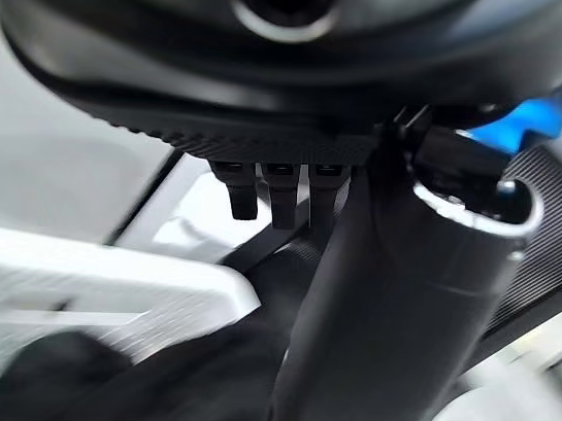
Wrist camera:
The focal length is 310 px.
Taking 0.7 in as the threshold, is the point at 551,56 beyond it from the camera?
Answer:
Yes
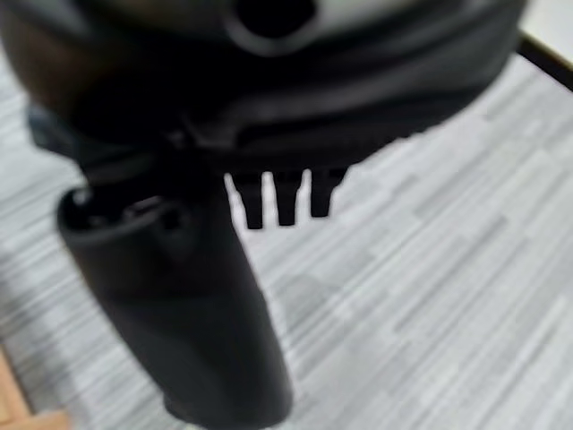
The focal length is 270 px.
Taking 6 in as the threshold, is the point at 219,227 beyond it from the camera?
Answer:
No
